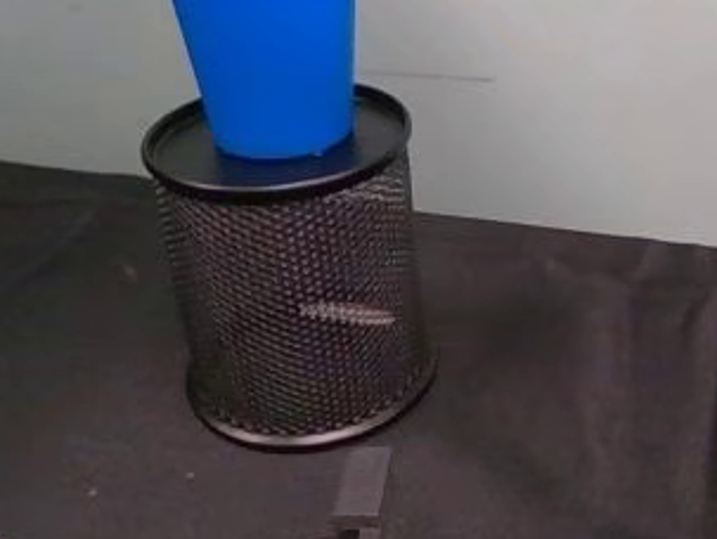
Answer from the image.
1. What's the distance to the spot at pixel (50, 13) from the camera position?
About 85.0 cm.
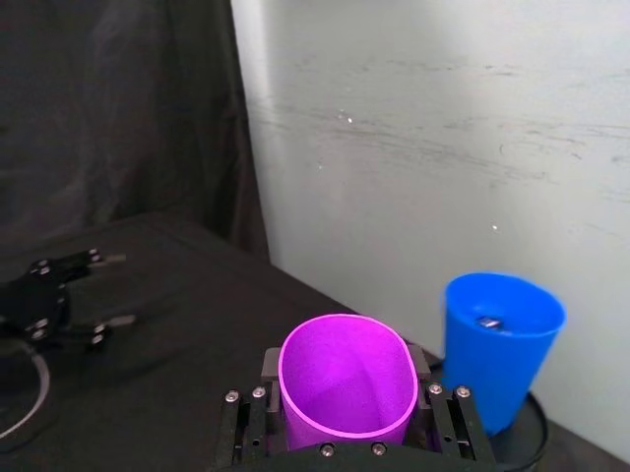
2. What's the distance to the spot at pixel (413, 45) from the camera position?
About 64.5 cm.
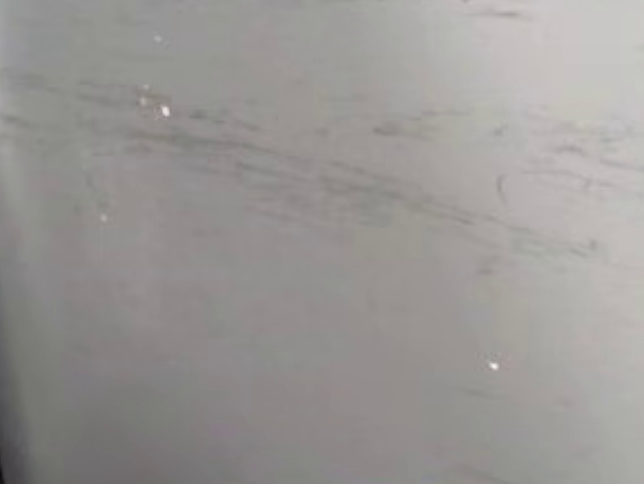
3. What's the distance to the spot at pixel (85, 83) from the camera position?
About 81.8 cm.
